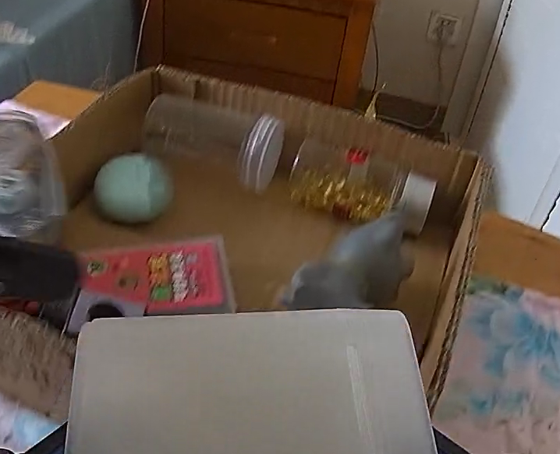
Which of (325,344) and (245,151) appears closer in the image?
(325,344)

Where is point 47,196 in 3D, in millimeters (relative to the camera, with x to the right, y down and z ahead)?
(-80, -12, 191)

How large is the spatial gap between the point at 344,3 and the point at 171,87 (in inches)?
29.78

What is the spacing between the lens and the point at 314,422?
0.110 meters

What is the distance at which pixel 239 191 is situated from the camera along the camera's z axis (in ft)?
1.322

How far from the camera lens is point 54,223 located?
18.8 cm

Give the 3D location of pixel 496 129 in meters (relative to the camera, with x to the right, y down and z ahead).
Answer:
(0.496, -0.232, 1.264)

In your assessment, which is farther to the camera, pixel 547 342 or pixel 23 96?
pixel 23 96

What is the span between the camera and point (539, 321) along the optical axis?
0.359 metres

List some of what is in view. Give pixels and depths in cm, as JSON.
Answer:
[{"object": "pink booklet", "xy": [174, 277], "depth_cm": 31.4}, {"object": "green ball", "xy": [132, 189], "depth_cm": 35.9}, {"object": "frosted white plastic box", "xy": [252, 429], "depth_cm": 10.8}, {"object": "wooden table", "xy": [548, 250], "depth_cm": 42.2}, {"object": "wooden nightstand", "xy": [267, 16], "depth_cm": 111.1}, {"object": "floral cloth", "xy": [533, 351], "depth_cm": 33.7}]

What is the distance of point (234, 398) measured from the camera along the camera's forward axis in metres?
0.112

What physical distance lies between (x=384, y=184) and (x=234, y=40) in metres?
0.876

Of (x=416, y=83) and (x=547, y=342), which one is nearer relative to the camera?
(x=547, y=342)

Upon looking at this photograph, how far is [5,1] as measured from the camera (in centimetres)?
93.1

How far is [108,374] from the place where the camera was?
115mm

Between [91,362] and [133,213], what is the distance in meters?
0.247

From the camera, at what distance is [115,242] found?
0.349 metres

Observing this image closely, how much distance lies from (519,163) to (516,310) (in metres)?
0.765
